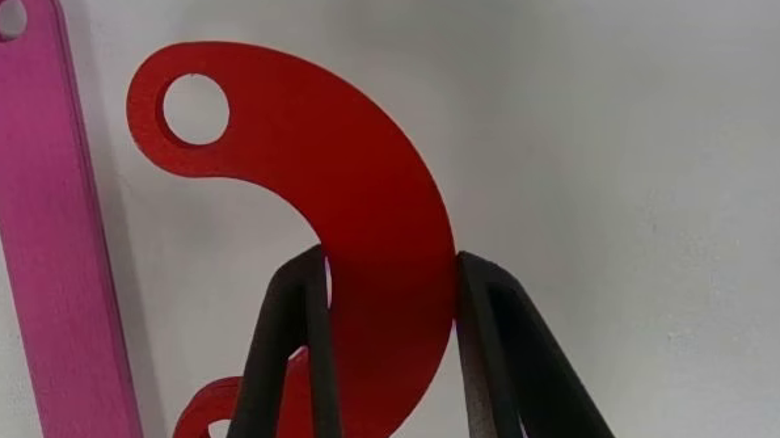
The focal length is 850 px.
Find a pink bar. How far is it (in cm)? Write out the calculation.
Position in the image: (62, 297)
Opposite edges: (13, 304), (113, 285)
Apparent size = √((113 − 13)² + (304 − 285)²) = 102 px
Real size ≈ 2.0 cm
Distance = focal length × real size ÷ apparent size = 850 × 2.0 ÷ 102 = 16.7 cm
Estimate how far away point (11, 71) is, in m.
0.16
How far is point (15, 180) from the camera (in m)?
0.16
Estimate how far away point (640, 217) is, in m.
0.17
